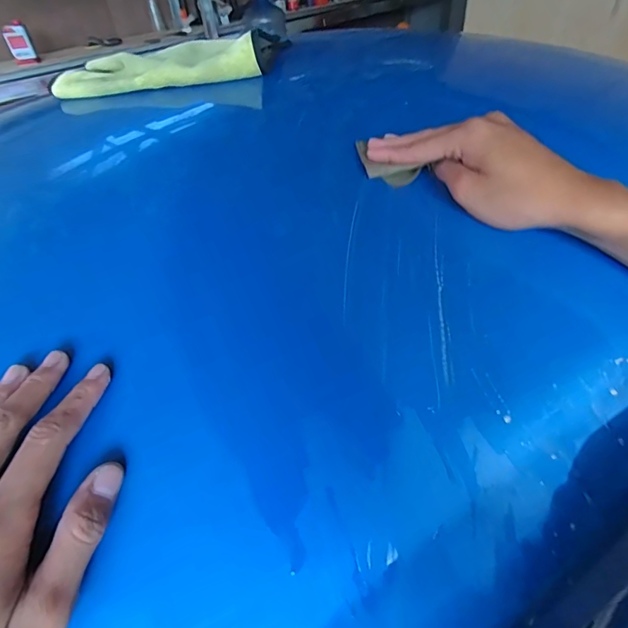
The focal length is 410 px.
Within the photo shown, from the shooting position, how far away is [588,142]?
697 millimetres

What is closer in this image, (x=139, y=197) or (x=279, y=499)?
(x=279, y=499)

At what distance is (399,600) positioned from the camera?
0.666 feet

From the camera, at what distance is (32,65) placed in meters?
2.030

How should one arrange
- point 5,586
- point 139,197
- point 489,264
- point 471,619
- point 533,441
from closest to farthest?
point 5,586
point 471,619
point 533,441
point 489,264
point 139,197

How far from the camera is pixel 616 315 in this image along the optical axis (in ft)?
0.935

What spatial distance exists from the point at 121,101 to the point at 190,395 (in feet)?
1.550

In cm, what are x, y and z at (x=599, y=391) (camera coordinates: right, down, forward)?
(18.1, 4.9, 26.2)

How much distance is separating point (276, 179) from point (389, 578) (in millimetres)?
289

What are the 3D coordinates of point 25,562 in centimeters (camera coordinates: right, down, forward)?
(-11.8, 10.1, 16.8)

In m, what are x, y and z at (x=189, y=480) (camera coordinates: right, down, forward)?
(-0.062, 0.083, 0.206)

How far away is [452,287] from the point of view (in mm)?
273

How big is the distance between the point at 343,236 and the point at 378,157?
0.092 m

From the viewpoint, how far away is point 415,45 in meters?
0.664

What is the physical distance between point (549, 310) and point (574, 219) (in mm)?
61

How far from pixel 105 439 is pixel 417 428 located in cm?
16.6

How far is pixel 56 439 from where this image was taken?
0.194 m

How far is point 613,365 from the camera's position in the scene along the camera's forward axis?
27.2 centimetres

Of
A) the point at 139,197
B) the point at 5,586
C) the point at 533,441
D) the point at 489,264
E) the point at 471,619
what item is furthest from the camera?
the point at 139,197

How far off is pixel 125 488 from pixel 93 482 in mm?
15

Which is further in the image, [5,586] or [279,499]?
[279,499]

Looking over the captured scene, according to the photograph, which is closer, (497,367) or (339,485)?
(339,485)

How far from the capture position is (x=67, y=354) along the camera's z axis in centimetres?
23.8
